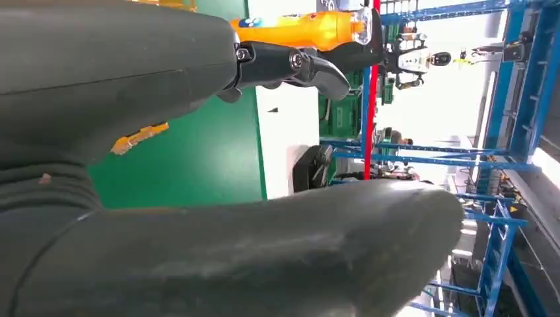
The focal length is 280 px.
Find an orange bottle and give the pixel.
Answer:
(304, 30)

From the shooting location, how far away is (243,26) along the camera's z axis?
568 millimetres
